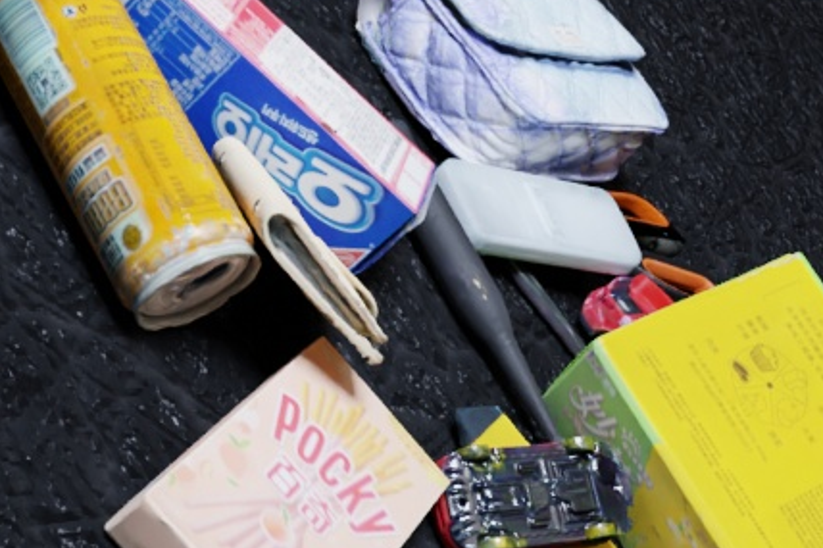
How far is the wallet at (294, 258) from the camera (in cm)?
74.5
